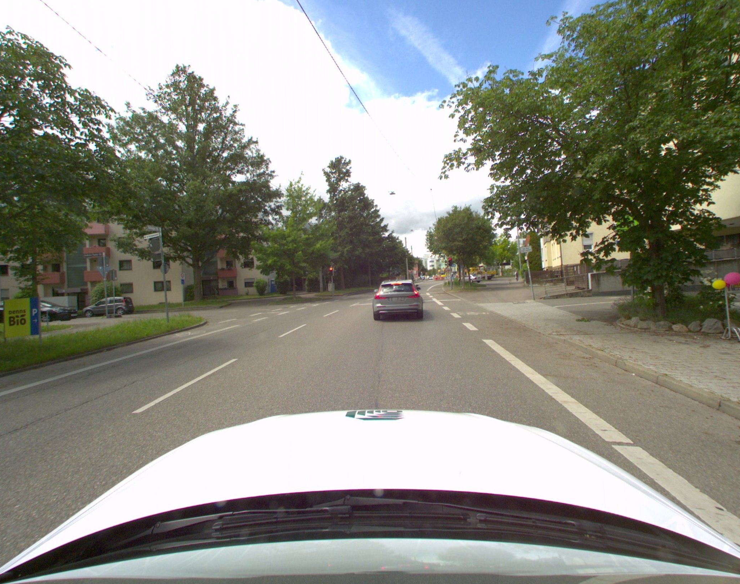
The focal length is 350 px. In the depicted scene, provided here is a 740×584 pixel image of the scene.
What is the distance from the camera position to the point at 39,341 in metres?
10.1

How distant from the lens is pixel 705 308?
27.4ft

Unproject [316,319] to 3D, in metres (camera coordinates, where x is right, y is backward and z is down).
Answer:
(-2.35, -15.21, 1.16)

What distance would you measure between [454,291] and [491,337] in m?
23.1

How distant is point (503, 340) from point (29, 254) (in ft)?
42.6

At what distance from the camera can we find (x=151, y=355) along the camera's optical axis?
886 centimetres

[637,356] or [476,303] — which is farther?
[476,303]

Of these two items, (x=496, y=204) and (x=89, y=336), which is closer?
(x=496, y=204)

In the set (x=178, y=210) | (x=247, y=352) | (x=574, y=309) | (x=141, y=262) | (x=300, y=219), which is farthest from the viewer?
(x=141, y=262)

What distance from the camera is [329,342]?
8874 mm

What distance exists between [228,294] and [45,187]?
41.2m

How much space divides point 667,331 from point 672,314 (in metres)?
1.48

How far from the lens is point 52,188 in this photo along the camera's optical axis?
9.47 m

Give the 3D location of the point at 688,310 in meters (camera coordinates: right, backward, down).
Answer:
(8.34, -9.14, 0.47)

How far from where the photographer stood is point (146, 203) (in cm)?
975

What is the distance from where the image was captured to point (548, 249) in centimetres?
3817

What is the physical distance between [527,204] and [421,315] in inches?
216

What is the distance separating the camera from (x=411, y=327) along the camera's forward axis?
10.7m

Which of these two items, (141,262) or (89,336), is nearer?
(89,336)

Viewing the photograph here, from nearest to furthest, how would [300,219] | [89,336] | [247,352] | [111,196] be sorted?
[247,352], [111,196], [89,336], [300,219]

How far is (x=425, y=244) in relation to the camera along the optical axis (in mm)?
49790

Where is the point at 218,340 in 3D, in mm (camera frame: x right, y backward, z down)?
(-4672, -10745, 1460)

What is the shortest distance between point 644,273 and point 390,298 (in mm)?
7295
